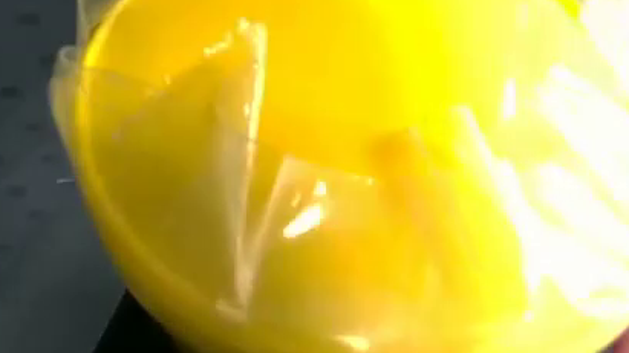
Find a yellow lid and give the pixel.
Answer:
(371,150)

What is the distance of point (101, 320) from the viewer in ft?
0.82

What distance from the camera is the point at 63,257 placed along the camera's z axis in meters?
0.27

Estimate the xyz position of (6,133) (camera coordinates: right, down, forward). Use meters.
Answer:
(-0.156, -0.022, 0.244)

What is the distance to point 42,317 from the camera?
251 mm

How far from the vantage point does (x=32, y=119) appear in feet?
0.84

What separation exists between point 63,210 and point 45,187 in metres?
0.02

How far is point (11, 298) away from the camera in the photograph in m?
0.26

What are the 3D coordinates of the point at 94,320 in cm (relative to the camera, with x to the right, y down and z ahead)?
(-11.4, 7.5, 25.1)

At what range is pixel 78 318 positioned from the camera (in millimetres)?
251

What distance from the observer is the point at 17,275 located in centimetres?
26.3

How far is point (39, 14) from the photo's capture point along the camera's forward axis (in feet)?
0.79
